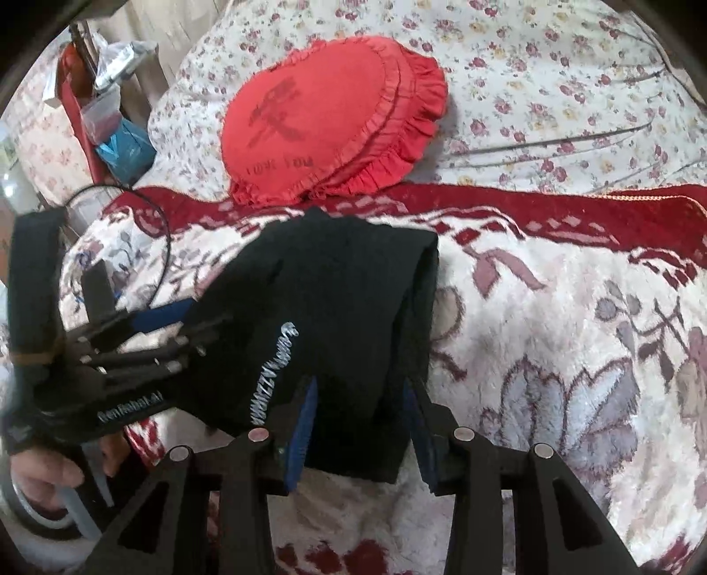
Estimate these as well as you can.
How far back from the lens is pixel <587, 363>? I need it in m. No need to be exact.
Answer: The camera is 0.14 metres from pixel <587, 363>.
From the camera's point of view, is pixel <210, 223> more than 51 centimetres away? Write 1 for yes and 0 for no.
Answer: 0
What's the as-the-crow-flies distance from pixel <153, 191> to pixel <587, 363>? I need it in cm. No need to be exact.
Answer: My estimate is 84 centimetres.
